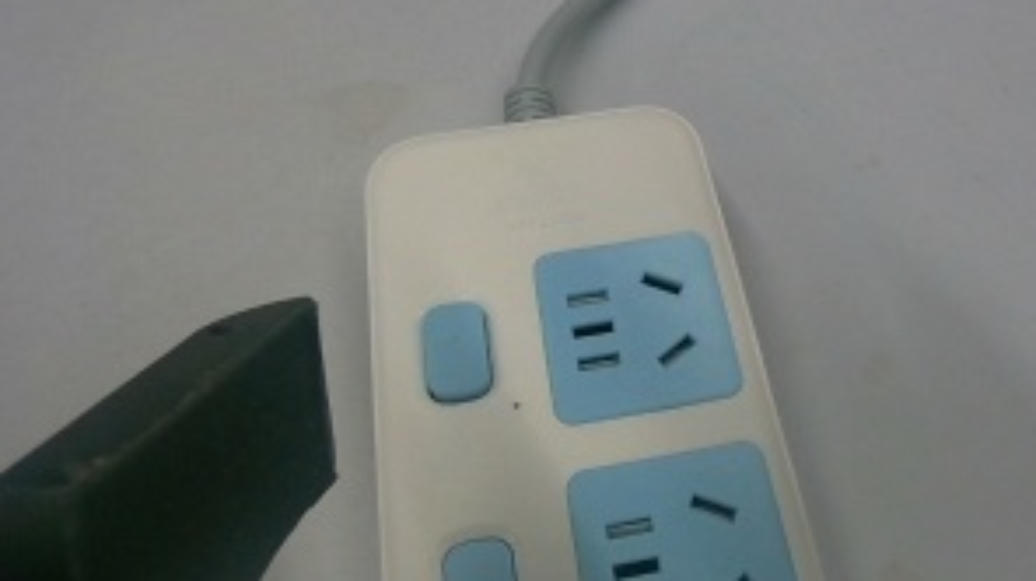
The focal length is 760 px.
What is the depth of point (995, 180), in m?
0.190
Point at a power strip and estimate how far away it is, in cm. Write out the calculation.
Position in the image: (589, 414)
Edges: (375, 418), (770, 400)
Size in the image = √((770 - 375)² + (418 - 400)²) = 395 px
Real size ≈ 6.9 cm
Depth = focal length · real size / size in the image = 760 · 6.9 / 395 = 13.3 cm
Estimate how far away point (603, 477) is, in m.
0.127
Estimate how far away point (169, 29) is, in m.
0.207
